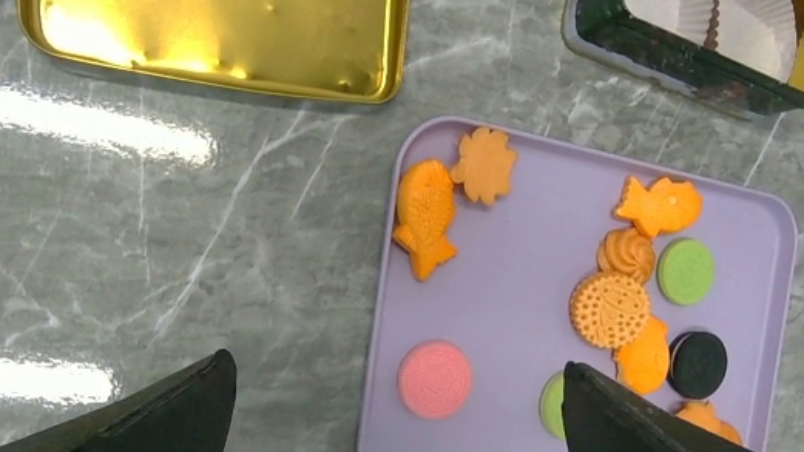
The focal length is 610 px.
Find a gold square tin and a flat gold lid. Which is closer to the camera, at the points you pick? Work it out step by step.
Gold square tin: pixel (670, 62), depth ≈ 35.6 cm
Flat gold lid: pixel (207, 3), depth ≈ 29.0 cm
Compare the depths: 29.0 < 35.6
Answer: flat gold lid
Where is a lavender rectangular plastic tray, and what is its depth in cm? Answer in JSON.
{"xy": [500, 389], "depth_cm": 36.5}
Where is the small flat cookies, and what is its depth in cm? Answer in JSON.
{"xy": [608, 309], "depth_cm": 36.9}
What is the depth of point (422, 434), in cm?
35.0
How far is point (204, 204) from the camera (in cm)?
30.0
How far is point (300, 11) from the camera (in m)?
0.305
